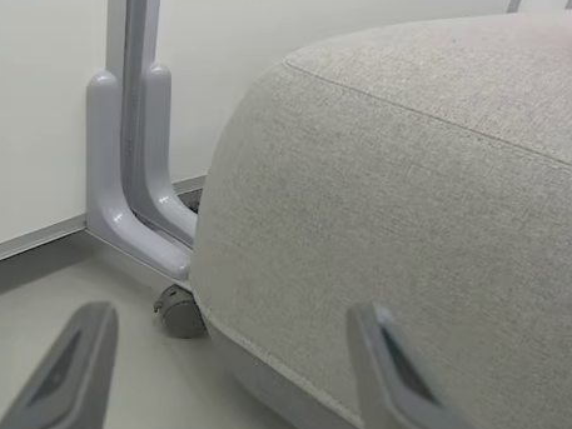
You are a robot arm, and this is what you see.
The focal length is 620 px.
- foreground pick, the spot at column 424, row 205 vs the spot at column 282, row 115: spot at column 424, row 205
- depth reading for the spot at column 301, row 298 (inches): 17
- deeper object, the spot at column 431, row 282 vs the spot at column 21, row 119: spot at column 21, row 119
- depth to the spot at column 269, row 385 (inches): 20
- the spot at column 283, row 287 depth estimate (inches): 17
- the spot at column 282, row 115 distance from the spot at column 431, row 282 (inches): 6
